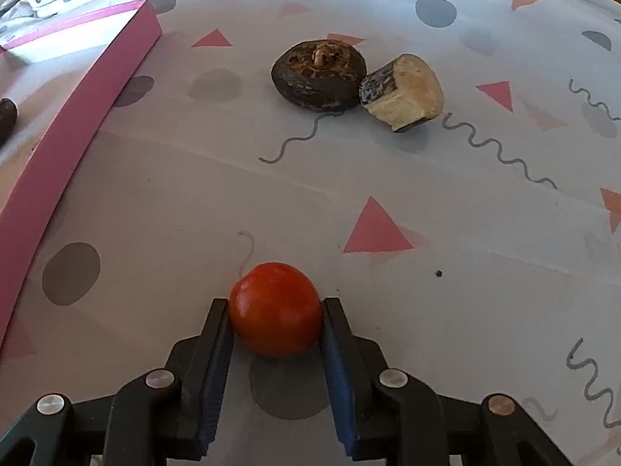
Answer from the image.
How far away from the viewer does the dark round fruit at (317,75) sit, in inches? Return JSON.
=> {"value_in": 6.7}
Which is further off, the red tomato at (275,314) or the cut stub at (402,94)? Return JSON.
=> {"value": "cut stub"}
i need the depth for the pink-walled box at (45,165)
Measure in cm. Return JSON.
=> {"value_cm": 15.1}
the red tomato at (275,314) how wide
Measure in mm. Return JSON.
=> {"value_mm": 28}
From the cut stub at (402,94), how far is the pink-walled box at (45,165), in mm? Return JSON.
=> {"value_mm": 169}
